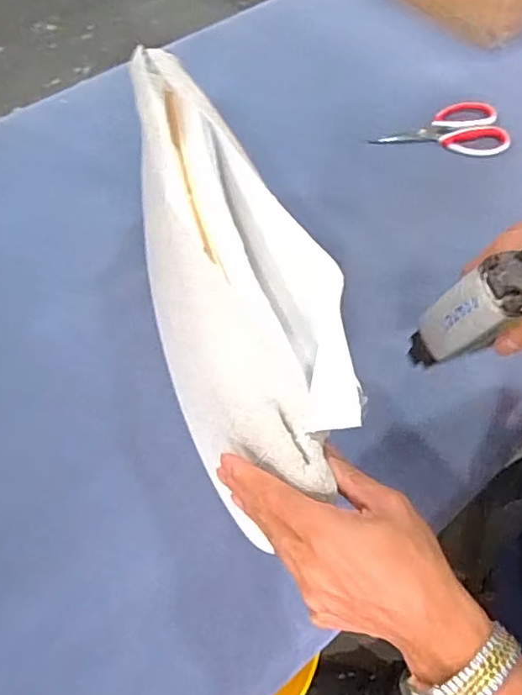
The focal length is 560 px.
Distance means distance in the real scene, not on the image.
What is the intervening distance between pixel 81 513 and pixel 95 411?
0.320ft

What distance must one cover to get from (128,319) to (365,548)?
0.371 m

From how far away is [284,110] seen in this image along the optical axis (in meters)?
0.788

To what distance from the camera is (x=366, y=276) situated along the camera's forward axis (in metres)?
0.664

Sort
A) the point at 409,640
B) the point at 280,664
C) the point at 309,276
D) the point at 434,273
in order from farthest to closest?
the point at 434,273
the point at 280,664
the point at 309,276
the point at 409,640

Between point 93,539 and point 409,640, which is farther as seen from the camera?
point 93,539

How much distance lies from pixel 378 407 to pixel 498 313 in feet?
0.775

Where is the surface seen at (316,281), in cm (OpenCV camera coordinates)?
(4.0, -4.8, 40.7)

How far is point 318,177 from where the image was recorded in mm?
728

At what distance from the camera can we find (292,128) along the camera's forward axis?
766mm

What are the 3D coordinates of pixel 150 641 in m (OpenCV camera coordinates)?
(-0.090, 0.237, 0.462)

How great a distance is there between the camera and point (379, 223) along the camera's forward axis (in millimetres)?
705

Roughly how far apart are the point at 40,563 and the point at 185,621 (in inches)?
5.11

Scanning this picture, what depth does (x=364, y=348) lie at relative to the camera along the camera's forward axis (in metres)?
0.617

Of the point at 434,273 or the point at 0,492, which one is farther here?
the point at 434,273

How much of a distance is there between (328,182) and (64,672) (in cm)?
59.7

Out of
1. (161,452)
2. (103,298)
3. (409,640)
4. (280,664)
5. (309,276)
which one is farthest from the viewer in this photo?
(103,298)

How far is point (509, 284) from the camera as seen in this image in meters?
0.358

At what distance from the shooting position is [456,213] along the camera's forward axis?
73.0cm

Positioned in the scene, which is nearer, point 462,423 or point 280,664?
point 280,664

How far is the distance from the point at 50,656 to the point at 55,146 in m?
0.605

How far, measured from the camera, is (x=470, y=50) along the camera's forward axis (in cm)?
91.4

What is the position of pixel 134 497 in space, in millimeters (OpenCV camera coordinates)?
(-115, 136, 517)
